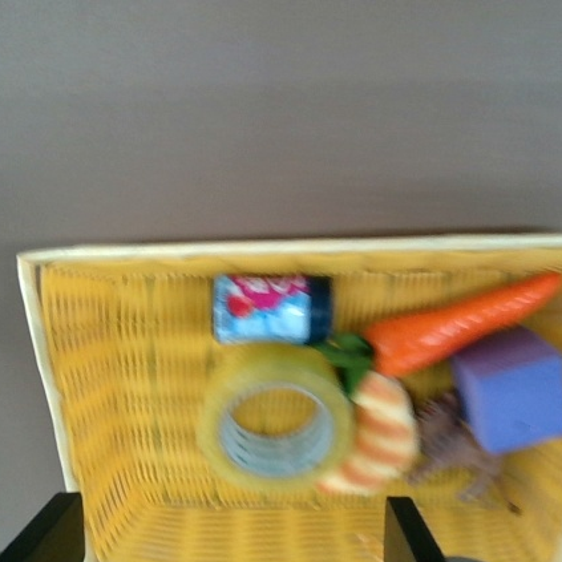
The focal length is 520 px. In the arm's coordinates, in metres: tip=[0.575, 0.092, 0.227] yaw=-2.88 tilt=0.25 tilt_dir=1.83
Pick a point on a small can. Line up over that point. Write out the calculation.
Small can: pixel (257, 308)
Spot straight below the gripper: (253, 310)
Error right in the picture ≈ 0.003 m
Error up in the picture ≈ 0.001 m
Picture right, in the arm's axes = (cos(yaw), sin(yaw)) = (cos(-2.88), sin(-2.88)) = (-0.966, -0.259)
Picture up, in the arm's axes = (-sin(yaw), cos(yaw)) = (0.259, -0.966)
Move = error right × picture right + error up × picture up = 0.003 × (-0.966, -0.259) + 0.001 × (0.259, -0.966) = (-0.003, -0.002) m
New position = tip + move = (0.575, 0.092) + (-0.003, -0.002) = (0.572, 0.090) m
Length of the move = √((-0.003)² + (-0.002)²) = 0.004 m
Lined up before the move (within 0.02 m)? 0.004 < 0.02, so yes
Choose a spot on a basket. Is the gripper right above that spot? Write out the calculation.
Basket: pixel (129, 352)
Spot straight below the gripper: (253, 310)
Error right in the picture ≈ -0.097 m
Error up in the picture ≈ -0.050 m
Picture right, in the arm's axes = (cos(yaw), sin(yaw)) = (cos(-2.88), sin(-2.88)) = (-0.966, -0.259)
Picture up, in the arm's axes = (-sin(yaw), cos(yaw)) = (0.259, -0.966)
Move = error right × picture right + error up × picture up = -0.097 × (-0.966, -0.259) + (-0.050) × (0.259, -0.966) = (0.081, 0.073) m
New position = tip + move = (0.575, 0.092) + (0.081, 0.073) = (0.656, 0.165) m
Length of the move = √(0.081² + 0.073²) = 0.109 m
Lined up (within 0.02 m)? 0.109 ≥ 0.02, so no
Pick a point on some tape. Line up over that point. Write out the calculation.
Tape: pixel (262, 379)
Spot straight below the gripper: (253, 310)
Error right in the picture ≈ 0.005 m
Error up in the picture ≈ -0.049 m
Picture right, in the arm's axes = (cos(yaw), sin(yaw)) = (cos(-2.88), sin(-2.88)) = (-0.966, -0.259)
Picture up, in the arm's axes = (-sin(yaw), cos(yaw)) = (0.259, -0.966)
Move = error right × picture right + error up × picture up = 0.005 × (-0.966, -0.259) + (-0.049) × (0.259, -0.966) = (-0.018, 0.046) m
New position = tip + move = (0.575, 0.092) + (-0.018, 0.046) = (0.557, 0.138) m
Length of the move = √((-0.018)² + 0.046²) = 0.049 m
Lined up before the move (within 0.02 m)? 0.049 ≥ 0.02, so no
